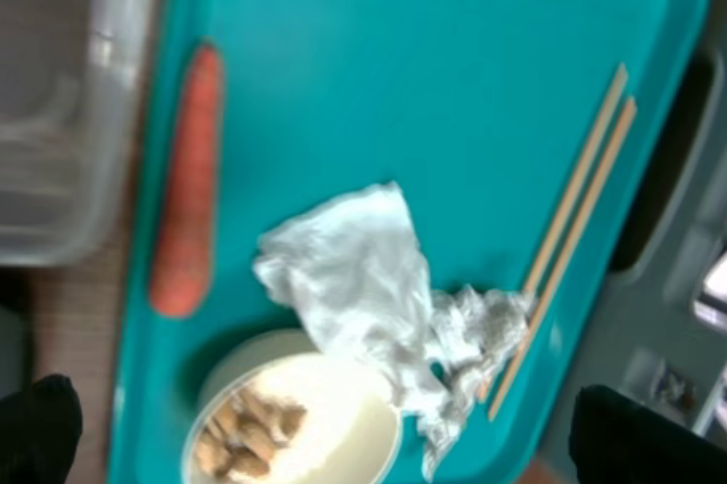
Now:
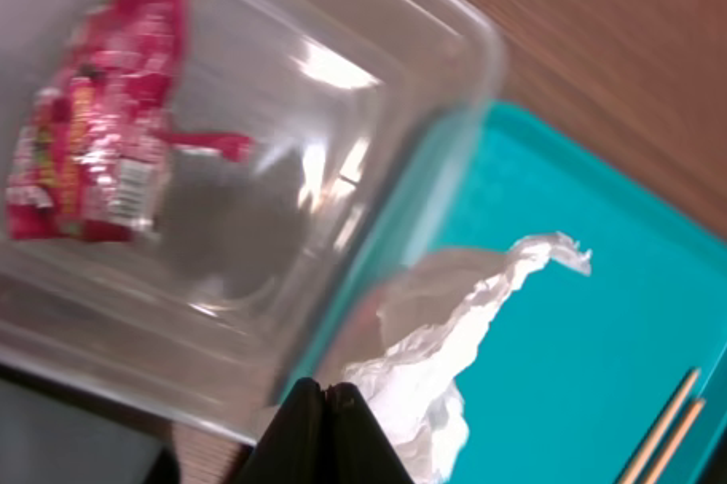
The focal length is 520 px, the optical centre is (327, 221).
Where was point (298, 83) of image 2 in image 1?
out of view
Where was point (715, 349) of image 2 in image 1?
[643, 35]
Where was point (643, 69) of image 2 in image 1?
out of view
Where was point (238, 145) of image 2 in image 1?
out of view
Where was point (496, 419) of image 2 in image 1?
[405, 178]
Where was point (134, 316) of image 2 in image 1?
out of view
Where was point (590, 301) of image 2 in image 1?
[486, 10]
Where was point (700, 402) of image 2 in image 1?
[633, 103]
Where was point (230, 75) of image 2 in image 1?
out of view
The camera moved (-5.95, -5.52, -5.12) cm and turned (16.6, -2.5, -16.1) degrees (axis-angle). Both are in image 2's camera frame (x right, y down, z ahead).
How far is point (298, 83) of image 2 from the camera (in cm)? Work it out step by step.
Same point in image 1: out of view, so can't triangulate
Depth ~ 28.0 cm
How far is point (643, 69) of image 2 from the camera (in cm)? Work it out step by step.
Same point in image 1: out of view, so can't triangulate
Depth ~ 33.1 cm
